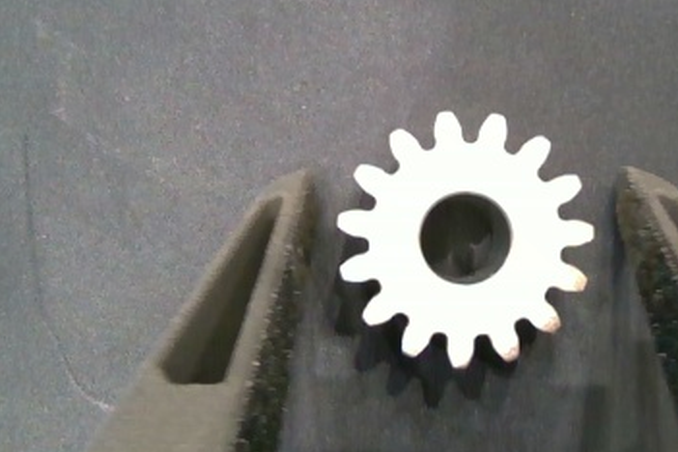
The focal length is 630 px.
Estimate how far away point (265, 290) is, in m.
0.091
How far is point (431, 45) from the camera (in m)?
0.129
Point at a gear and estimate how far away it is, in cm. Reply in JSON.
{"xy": [464, 230], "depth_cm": 12.7}
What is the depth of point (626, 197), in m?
0.118
